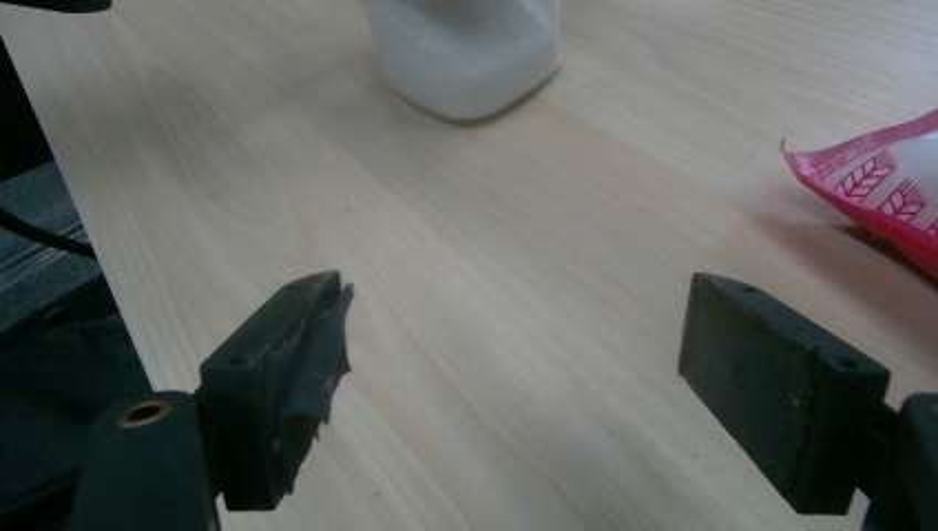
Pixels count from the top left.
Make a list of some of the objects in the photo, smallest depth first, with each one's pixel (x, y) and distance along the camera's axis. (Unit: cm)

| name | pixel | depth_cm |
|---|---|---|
| pink plastic bag | [886, 180] | 13.6 |
| white plastic container | [450, 58] | 19.4 |

